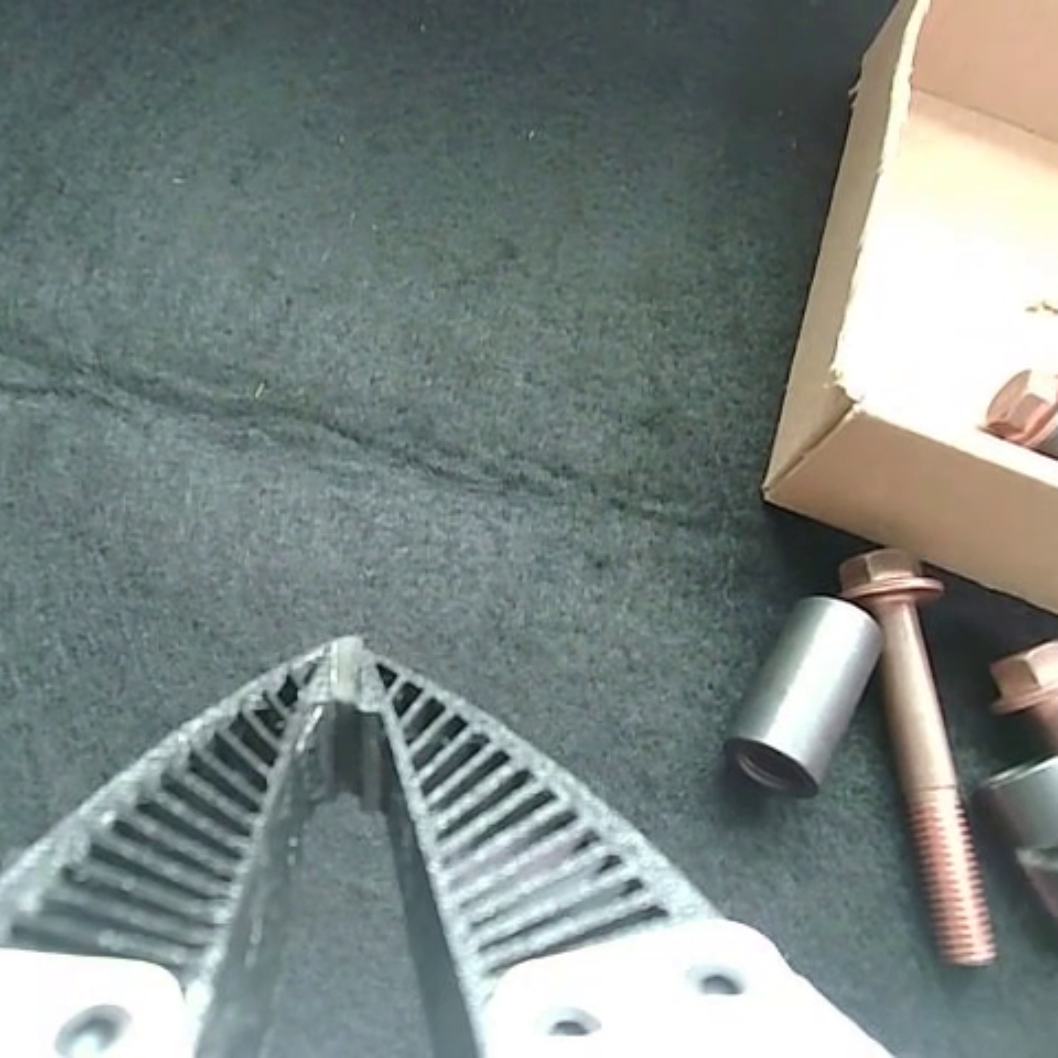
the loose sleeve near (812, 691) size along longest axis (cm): 3.8
